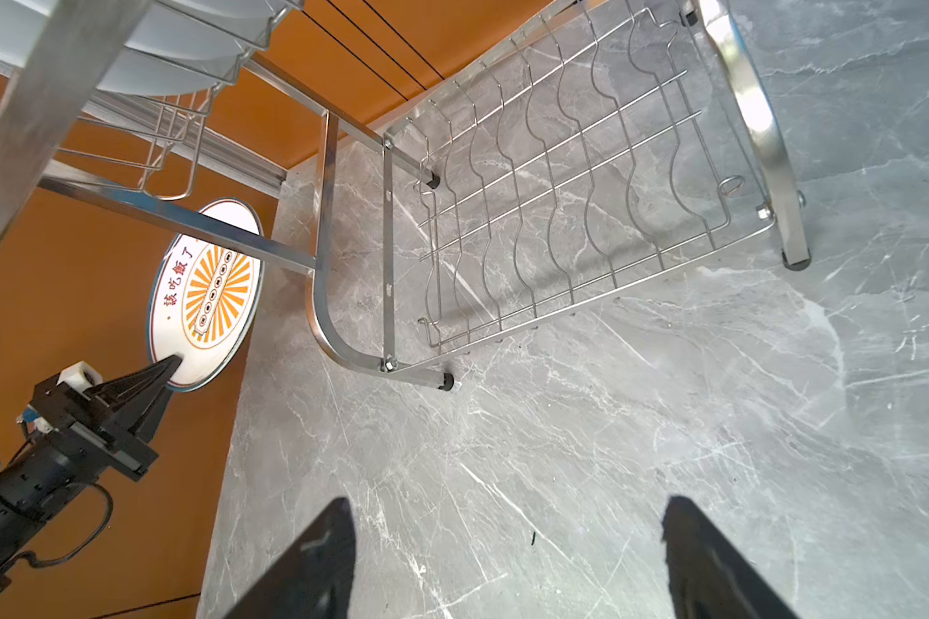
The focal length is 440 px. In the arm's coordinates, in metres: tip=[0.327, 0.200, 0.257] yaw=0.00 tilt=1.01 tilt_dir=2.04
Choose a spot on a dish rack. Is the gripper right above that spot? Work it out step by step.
Dish rack: at (560, 198)
Where the gripper would land: (727, 477)
Offset right in the image ≈ -0.106 m
Offset up in the image ≈ 0.227 m
Image right, in the arm's axes = (cos(yaw), sin(yaw)) = (cos(0.00), sin(0.00)) = (1.000, 0.000)
Image up, in the arm's axes = (-sin(yaw), cos(yaw)) = (0.000, 1.000)
Move = offset right × image right + offset up × image up = -0.106 × (1.000, 0.000) + 0.227 × (0.000, 1.000) = (-0.106, 0.227) m
New position = tip + move = (0.327, 0.200) + (-0.106, 0.227) = (0.221, 0.427) m
Length of the move = √((-0.106)² + 0.227²) = 0.251 m
Lined up (within 0.02 m)? 0.251 ≥ 0.02, so no
